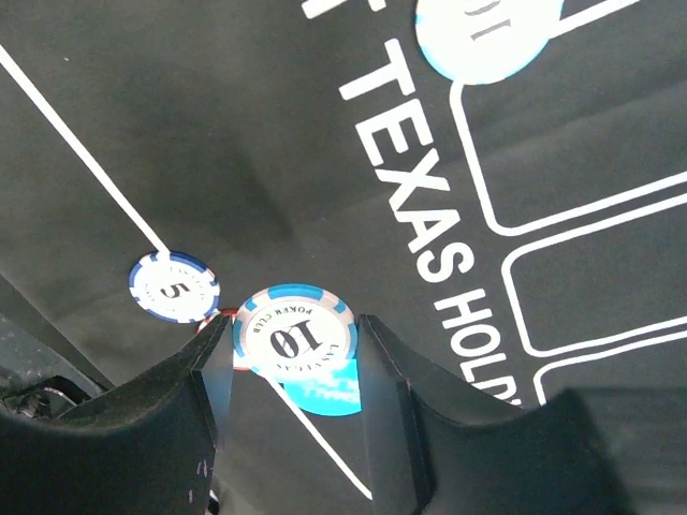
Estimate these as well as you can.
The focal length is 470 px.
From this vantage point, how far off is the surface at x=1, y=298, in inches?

Approximately 8.1 inches.

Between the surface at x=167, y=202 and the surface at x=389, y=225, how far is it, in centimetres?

Approximately 8.6 centimetres.

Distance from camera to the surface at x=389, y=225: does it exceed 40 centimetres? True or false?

False.

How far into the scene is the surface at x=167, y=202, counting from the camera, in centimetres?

Approximately 17.5 centimetres.

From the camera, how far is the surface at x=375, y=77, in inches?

Approximately 5.9 inches.

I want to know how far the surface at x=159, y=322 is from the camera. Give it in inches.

Approximately 8.5 inches.

